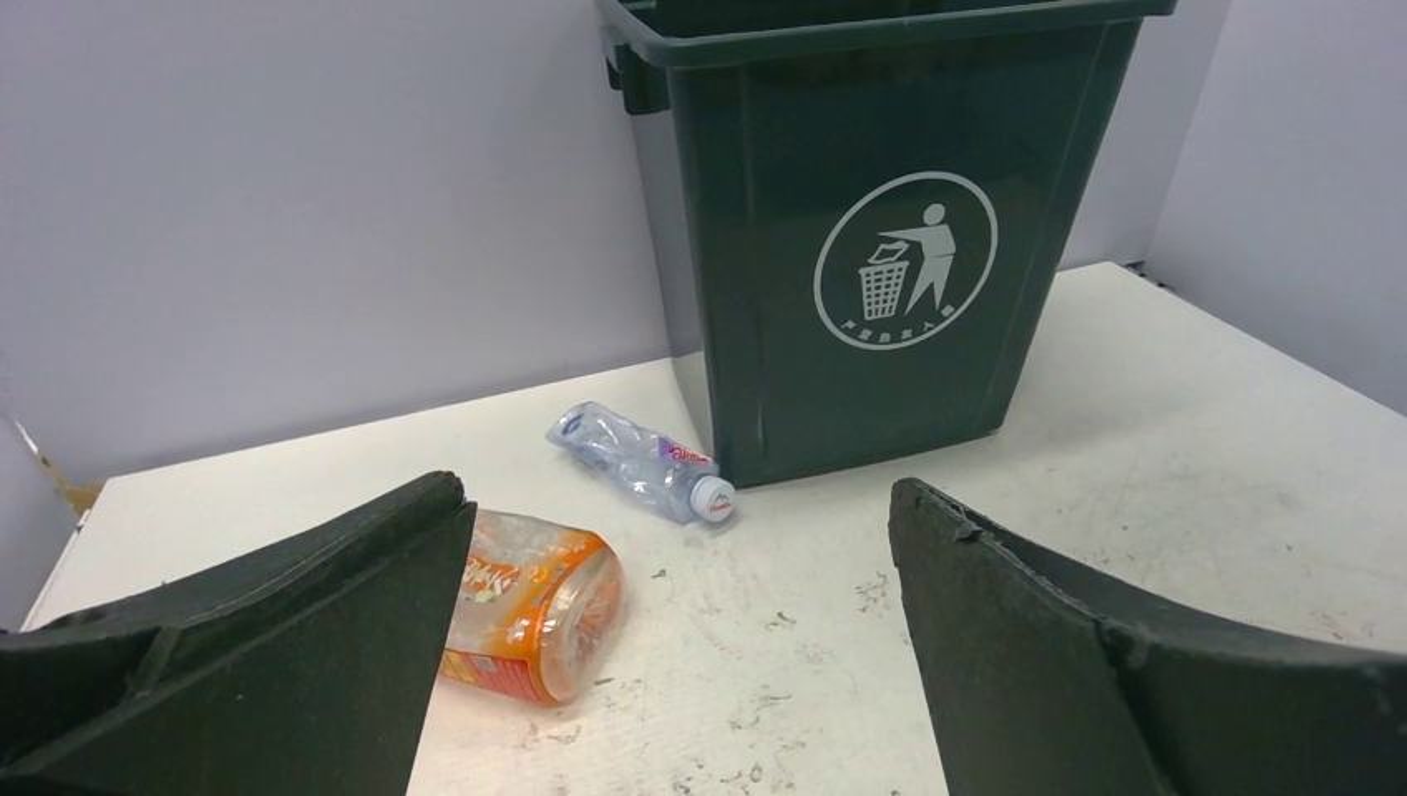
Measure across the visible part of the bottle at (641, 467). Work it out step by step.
True size ≈ 5.8 cm
Endpoints: (628, 494), (658, 434)
Size in the image = √((658 − 628)² + (494 − 434)²) = 67 px
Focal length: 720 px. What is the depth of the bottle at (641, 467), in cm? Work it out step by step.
Distance from the camera = focal length × true size / size in the image = 720 × 5.8 / 67 = 62.3 cm
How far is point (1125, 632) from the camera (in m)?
0.07
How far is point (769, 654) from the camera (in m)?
0.47
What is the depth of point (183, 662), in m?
0.07
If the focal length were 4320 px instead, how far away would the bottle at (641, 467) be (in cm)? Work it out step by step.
Distance from the camera = focal length × true size / size in the image = 4320 × 5.8 / 67 = 374.0 cm
